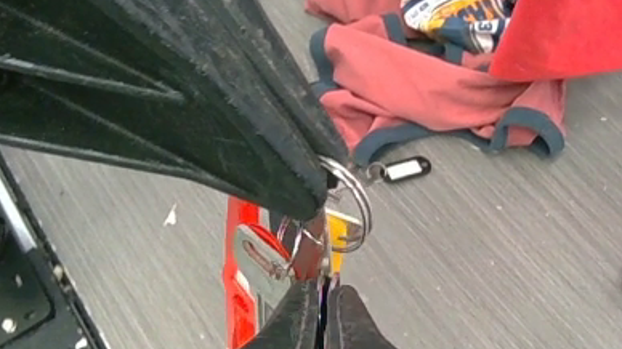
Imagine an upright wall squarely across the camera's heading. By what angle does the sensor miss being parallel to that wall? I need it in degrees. 60
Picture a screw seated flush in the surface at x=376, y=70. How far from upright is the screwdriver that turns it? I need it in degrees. 36
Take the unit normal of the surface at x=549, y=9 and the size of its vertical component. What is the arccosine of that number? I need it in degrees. 85
